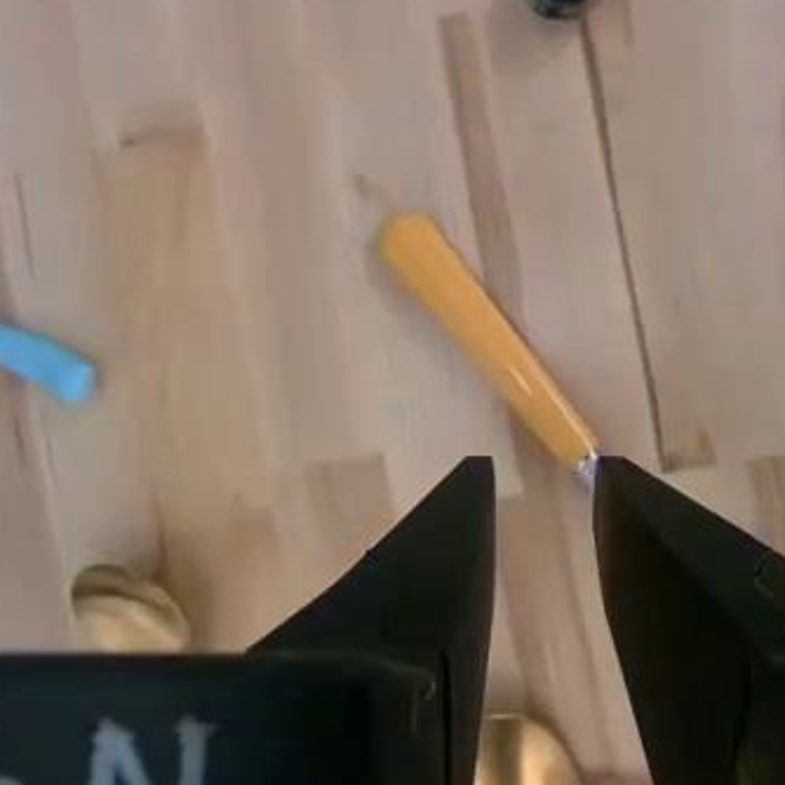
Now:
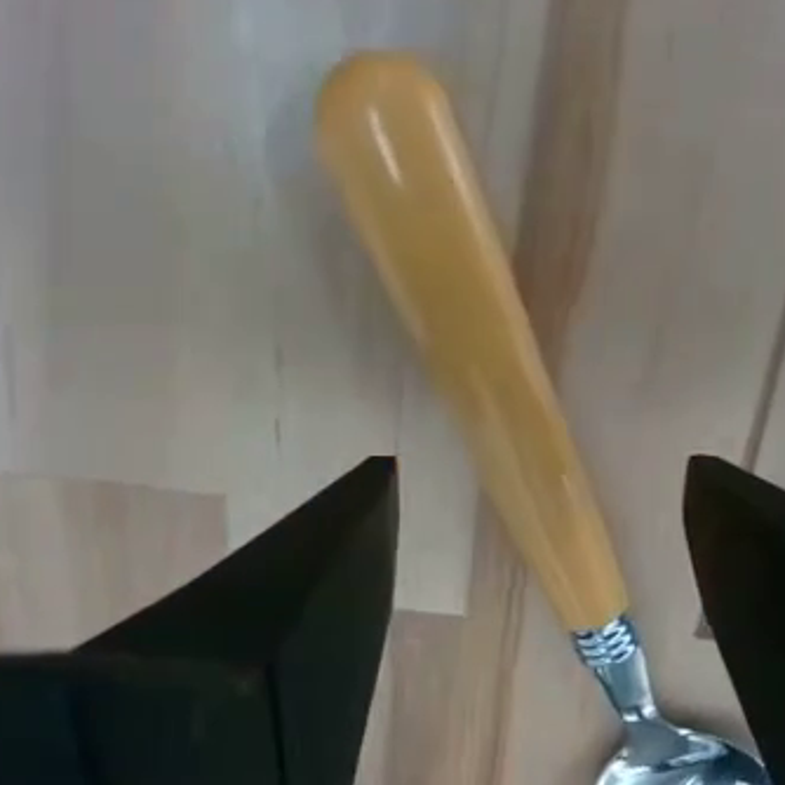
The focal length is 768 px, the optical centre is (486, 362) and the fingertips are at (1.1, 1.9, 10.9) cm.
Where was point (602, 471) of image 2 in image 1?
[565, 376]
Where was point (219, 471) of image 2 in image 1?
[376, 440]
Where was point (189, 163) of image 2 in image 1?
[340, 289]
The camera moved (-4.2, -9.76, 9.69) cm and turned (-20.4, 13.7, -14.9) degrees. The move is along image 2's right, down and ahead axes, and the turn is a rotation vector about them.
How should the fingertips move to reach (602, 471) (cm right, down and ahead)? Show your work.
Same point in image 1: (565, 376)
Lens distortion: small
Corrected for the turn = (565, 376) rotated by (20.4, -13.7, 14.9) degrees = (411, 90)
Shift in y = 90 − 471 = -381 px
Pixels from centre = 90 − 362 = -272 px
Depth = (focal length × move down − pixels from centre × move ahead) ÷ shift = (768 × (-9.76) − (-272) × 9.69) ÷ (-381) = (-7495.68 − (-2635.68)) ÷ (-381) = -4860 ÷ (-381) = 12.8 cm
Right of the camera = (x − centre x) × depth ÷ focal length = (602 − 486) × 12.8 ÷ 768 = 1.9 cm
Down from the camera = (y − centre y) × depth ÷ focal length = (471 − 362) × 12.8 ÷ 768 = 1.8 cm
Offset = (right, down, depth) − fingertips = (1.9, 1.8, 12.8) − (1.1, 1.9, 10.9) = (0.8, -0.1, 1.9) cm
Between the fingers? no
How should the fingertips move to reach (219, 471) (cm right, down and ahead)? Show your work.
Same point in image 1: (376, 440)
Lens distortion: small
Corrected for the turn = (376, 440) rotated by (20.4, -13.7, 14.9) degrees = (190, 98)
Shift in y = 98 − 471 = -373 px
Pixels from centre = 98 − 362 = -264 px
Depth = (focal length × move down − pixels from centre × move ahead) ÷ shift = (768 × (-9.76) − (-264) × 9.69) ÷ (-373) = (-7495.68 − (-2558.16)) ÷ (-373) = -4937.52 ÷ (-373) = 13.2 cm
Right of the camera = (x − centre x) × depth ÷ focal length = (219 − 486) × 13.2 ÷ 768 = -4.6 cm
Down from the camera = (y − centre y) × depth ÷ focal length = (471 − 362) × 13.2 ÷ 768 = 1.9 cm
Offset = (right, down, depth) − fingertips = (-4.6, 1.9, 13.2) − (1.1, 1.9, 10.9) = (-5.7, 0.0, 2.3) cm
Between the fingers? no
